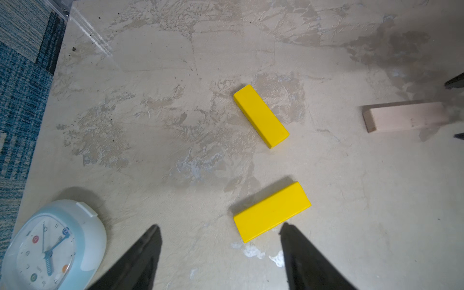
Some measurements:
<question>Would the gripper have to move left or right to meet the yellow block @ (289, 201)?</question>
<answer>right</answer>
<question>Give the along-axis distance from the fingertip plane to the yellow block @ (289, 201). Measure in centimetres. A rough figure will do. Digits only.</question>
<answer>8</answer>
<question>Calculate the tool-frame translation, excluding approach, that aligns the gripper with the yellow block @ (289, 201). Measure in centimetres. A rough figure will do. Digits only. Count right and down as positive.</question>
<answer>(8, 6)</answer>
